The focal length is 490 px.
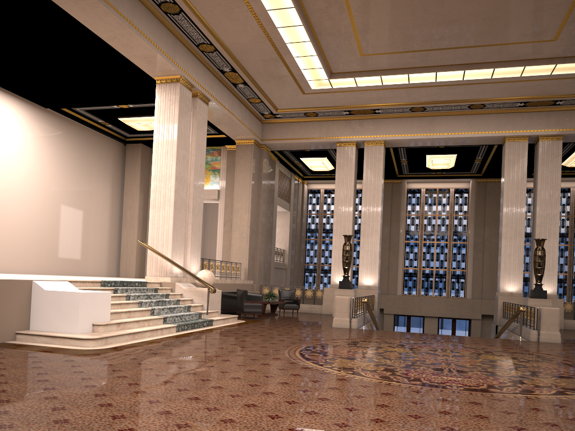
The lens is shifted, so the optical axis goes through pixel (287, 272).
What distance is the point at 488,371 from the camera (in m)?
6.99

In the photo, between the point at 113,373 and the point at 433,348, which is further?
the point at 433,348

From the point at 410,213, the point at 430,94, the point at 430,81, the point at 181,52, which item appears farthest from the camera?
the point at 410,213

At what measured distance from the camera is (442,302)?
23.2 m

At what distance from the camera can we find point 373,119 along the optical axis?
17802 millimetres

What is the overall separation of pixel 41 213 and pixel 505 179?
1538 cm

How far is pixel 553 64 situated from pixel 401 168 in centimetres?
940

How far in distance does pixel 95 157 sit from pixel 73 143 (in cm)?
120

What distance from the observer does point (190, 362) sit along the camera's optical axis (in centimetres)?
659

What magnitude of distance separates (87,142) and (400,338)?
13.5 m

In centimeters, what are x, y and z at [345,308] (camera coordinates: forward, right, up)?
(1272, 149, -94)

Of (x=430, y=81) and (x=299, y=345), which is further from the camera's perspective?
(x=430, y=81)

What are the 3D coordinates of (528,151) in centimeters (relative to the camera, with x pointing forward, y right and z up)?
(1831, 890, 448)

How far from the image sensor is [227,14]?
11.6 m

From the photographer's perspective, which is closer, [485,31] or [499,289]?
[485,31]

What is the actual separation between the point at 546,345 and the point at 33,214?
14.9 metres

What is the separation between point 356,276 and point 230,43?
14710 mm

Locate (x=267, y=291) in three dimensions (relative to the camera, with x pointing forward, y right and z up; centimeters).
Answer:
(1899, -77, -74)

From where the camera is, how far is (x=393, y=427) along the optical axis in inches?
157

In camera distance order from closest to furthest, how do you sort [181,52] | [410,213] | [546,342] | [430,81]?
[546,342] → [181,52] → [430,81] → [410,213]

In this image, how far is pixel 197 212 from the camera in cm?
1422

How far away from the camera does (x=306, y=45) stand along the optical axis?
12932mm

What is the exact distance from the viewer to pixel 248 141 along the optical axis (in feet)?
60.6
